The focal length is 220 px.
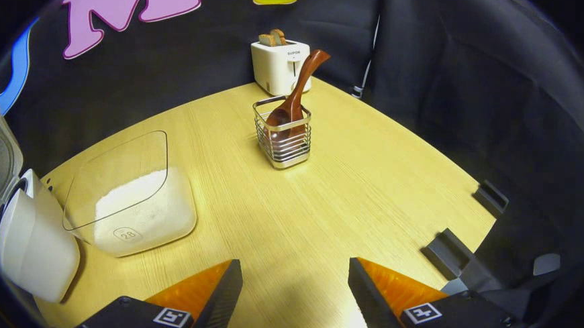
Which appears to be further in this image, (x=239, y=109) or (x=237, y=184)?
(x=239, y=109)

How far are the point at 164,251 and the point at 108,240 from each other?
0.303ft

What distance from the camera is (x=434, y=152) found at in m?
0.411

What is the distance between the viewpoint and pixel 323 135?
0.451m

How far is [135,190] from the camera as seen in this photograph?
1.056 ft

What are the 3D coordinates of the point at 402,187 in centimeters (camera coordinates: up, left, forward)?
(-4.5, -19.6, 34.4)

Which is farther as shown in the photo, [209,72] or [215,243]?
[209,72]

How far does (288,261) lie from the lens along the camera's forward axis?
25.8cm

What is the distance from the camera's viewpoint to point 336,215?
0.309m

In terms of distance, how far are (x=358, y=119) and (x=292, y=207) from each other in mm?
311

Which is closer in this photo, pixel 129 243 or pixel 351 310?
pixel 351 310

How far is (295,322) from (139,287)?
23.4cm

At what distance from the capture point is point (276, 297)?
0.718ft

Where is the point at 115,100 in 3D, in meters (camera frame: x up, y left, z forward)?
(0.208, 0.486, 0.425)

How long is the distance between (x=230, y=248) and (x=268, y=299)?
0.317 feet

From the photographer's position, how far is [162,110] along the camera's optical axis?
1.836 feet

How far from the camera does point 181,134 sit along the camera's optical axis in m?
0.474
